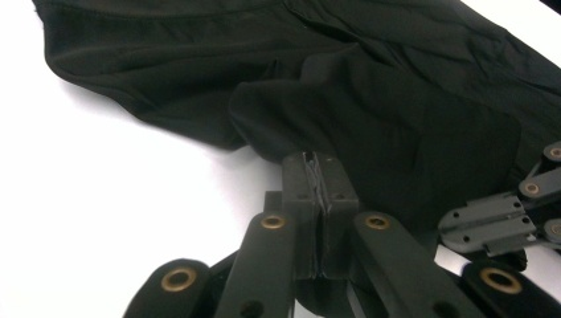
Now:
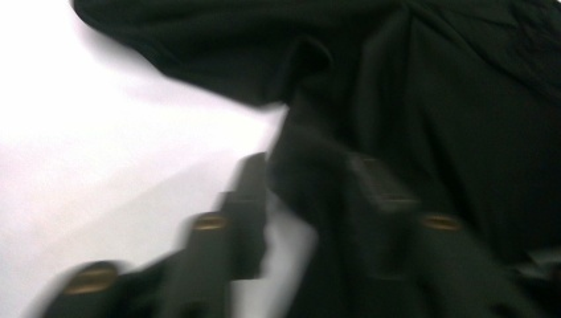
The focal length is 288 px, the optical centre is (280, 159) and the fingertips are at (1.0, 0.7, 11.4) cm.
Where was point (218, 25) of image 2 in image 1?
[192, 71]
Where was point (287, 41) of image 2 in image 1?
[256, 82]
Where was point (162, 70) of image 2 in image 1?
[139, 116]
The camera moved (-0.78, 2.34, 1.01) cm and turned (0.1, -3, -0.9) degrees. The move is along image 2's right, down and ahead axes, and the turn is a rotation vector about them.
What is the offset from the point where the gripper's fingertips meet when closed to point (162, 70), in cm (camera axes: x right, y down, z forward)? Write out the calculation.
In image 1: (139, 116)
Lens distortion: small
With the camera's turn undone = (139, 116) rotated by (-0.1, 3, 0.9) degrees = (158, 115)
Parallax in y = 115 - 70 = 45 px
Pixels from centre = 115 - 159 = -44 px
Depth = (focal length * move down - pixels from centre * move ahead) / parallax = (288 * 2.34 - (-44) * 1.01) / 45 = (673.92 - (-44.44)) / 45 = 718.36 / 45 = 16.0 cm
Right of the camera = (x - centre x) * depth / focal length = (162 - 280) * 16.0 / 288 = -6.6 cm
Down from the camera = (y - centre y) * depth / focal length = (70 - 159) * 16.0 / 288 = -4.9 cm
Offset = (right, down, depth) - fingertips = (-6.6, -4.9, 16.0) - (1.0, 0.7, 11.4) = (-7.6, -5.6, 4.6) cm
Would the fingertips close on that exact spot? no
